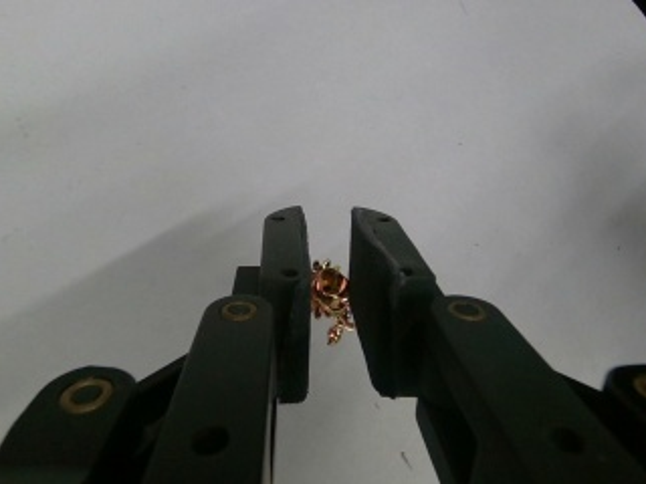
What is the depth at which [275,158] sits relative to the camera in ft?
0.46

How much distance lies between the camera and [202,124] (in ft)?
0.44

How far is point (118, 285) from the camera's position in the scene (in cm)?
11.2

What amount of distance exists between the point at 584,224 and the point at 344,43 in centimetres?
13.0

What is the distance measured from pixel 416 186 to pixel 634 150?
0.14 metres

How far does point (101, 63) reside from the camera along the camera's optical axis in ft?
0.41

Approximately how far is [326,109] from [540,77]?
12.0 centimetres

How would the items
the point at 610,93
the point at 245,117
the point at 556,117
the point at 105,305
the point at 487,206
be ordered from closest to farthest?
the point at 105,305 < the point at 245,117 < the point at 487,206 < the point at 556,117 < the point at 610,93

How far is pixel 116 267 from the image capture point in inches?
4.44

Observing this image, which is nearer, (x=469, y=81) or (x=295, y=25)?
(x=295, y=25)

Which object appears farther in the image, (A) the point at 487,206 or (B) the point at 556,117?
(B) the point at 556,117

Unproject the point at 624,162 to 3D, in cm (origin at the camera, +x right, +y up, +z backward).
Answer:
(14.8, 3.9, -22.3)

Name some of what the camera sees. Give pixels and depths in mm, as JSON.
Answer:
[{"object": "small gold ornament", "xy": [330, 295], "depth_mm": 98}]

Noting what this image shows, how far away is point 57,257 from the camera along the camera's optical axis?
0.352 feet

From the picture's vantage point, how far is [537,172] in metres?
0.19

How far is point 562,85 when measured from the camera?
0.22m

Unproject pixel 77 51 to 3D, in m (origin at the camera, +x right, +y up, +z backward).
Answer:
(-0.071, 0.055, -0.122)

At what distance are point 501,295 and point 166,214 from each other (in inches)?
4.85
